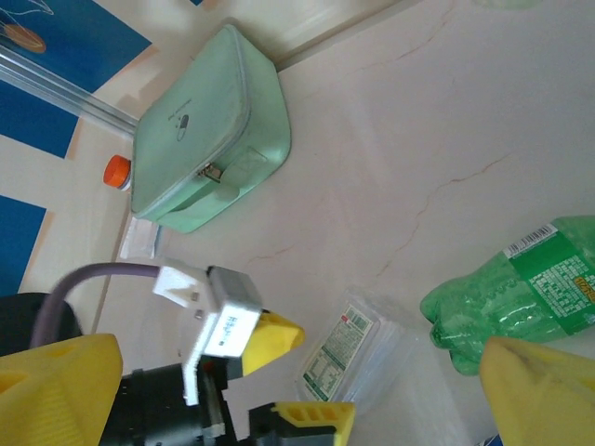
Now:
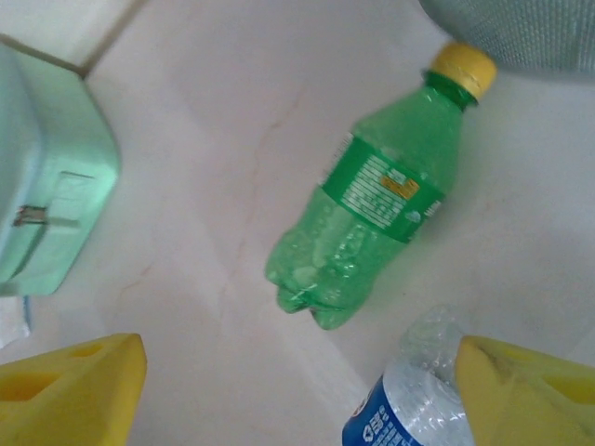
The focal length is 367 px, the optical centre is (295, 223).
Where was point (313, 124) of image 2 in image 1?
[497, 193]
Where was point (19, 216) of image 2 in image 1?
[204, 169]
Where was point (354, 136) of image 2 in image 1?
[557, 230]
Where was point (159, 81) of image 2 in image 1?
[352, 98]
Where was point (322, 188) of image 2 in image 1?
[509, 260]
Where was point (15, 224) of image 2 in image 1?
[199, 173]
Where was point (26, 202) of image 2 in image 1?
[215, 160]
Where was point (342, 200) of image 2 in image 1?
[530, 280]
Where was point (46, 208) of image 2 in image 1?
[224, 170]
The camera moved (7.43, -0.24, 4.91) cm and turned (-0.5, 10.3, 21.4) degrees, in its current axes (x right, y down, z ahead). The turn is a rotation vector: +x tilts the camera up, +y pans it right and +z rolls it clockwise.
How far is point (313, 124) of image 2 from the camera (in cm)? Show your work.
Same point in image 1: (497, 193)
Lens distortion: small
Without the rotation = (497, 193) rotated by (0.5, -10.3, -21.4) degrees = (397, 137)
Shift in x = 397 - 313 = 84 px
Pixels from centre = 397 - 295 = 102 px
Depth = (focal length * move right - pixels from centre * move ahead) / shift = (367 * 7.43 - 102 * 4.91) / 84 = (2726.81 - 500.82) / 84 = 2225.99 / 84 = 26.5 cm
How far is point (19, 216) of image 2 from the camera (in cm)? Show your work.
Same point in image 1: (204, 169)
Lens distortion: small
Without the rotation = (204, 169) rotated by (0.5, -10.3, -21.4) degrees = (116, 214)
Shift in x = 116 - 19 = 97 px
Pixels from centre = 116 - 295 = -179 px
Depth = (focal length * move right - pixels from centre * move ahead) / shift = (367 * 7.43 - (-179) * 4.91) / 97 = (2726.81 - (-878.89)) / 97 = 3605.7 / 97 = 37.2 cm
